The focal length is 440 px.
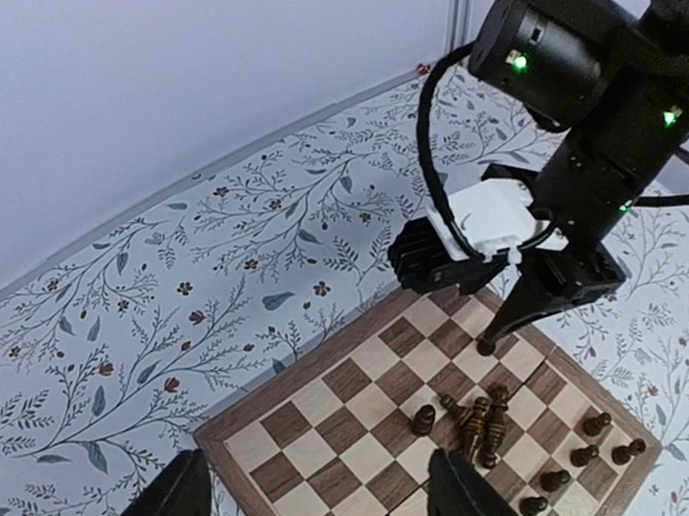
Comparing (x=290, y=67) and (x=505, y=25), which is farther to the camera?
(x=290, y=67)

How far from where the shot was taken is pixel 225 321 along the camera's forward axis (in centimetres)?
41.1

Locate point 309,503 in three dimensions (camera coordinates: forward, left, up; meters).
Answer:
(0.285, 0.024, -0.178)

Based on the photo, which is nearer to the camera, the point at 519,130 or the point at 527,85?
the point at 527,85

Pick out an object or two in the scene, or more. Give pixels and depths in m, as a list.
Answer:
- board (334,425): 0.324 m

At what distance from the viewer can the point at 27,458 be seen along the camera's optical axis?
31.0cm

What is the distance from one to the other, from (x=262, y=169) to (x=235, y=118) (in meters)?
0.09

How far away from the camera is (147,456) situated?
1.065 feet

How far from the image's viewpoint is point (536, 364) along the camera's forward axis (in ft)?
1.15

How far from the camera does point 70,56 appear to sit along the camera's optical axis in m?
0.36

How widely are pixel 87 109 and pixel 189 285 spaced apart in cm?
23.4

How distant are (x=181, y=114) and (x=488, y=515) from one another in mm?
547

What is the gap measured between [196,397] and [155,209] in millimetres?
259

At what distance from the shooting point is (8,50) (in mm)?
311

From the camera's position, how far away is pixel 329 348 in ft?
1.20

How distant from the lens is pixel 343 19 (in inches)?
22.93

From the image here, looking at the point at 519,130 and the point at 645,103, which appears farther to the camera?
the point at 519,130

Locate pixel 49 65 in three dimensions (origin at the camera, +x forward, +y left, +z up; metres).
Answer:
(0.353, 0.303, 0.200)
